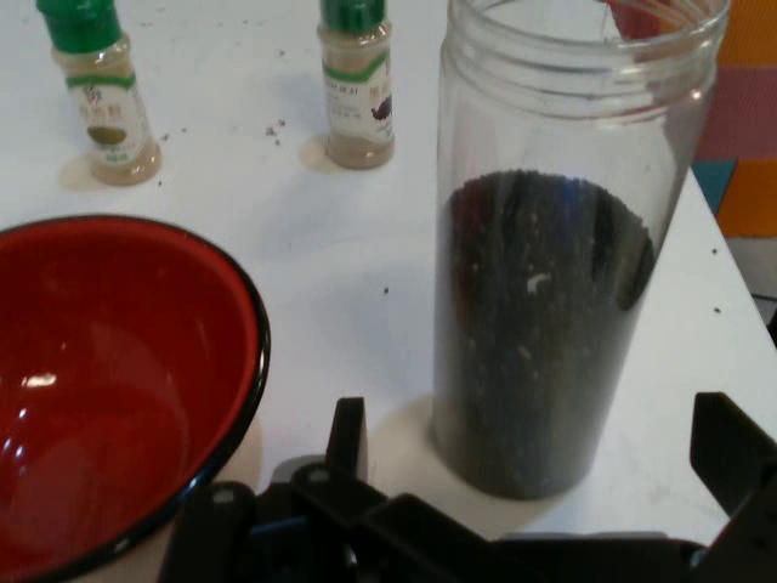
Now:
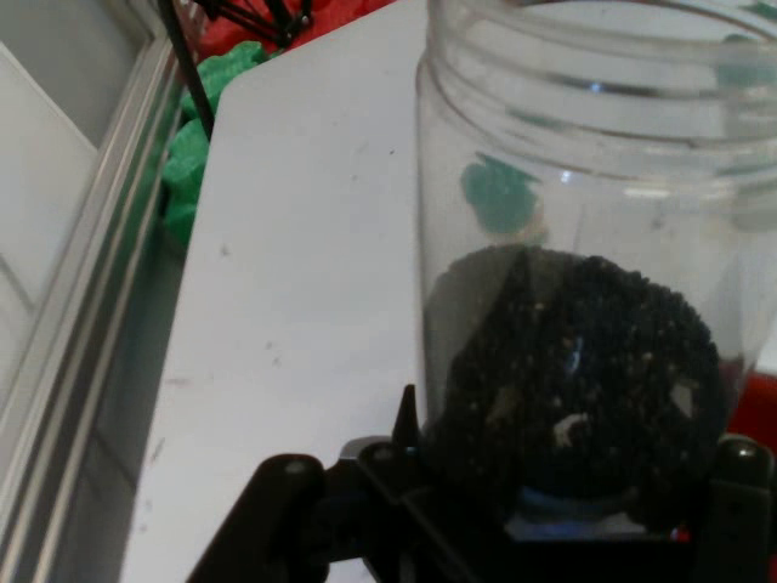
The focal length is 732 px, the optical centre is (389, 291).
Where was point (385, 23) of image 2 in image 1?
out of view
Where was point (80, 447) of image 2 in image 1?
out of view
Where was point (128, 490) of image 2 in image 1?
out of view
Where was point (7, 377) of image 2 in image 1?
out of view
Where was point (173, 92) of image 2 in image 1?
out of view
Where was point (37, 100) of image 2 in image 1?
out of view
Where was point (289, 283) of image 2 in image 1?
out of view
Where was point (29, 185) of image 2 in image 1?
out of view
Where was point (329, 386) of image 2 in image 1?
out of view
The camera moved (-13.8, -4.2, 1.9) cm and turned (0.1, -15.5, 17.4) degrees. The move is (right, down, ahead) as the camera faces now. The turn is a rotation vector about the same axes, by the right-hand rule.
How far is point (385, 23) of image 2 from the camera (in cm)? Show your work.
In image 1: out of view, so can't triangulate
Estimated depth: about 75.5 cm
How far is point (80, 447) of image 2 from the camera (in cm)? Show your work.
In image 1: out of view, so can't triangulate
Estimated depth: about 61.4 cm
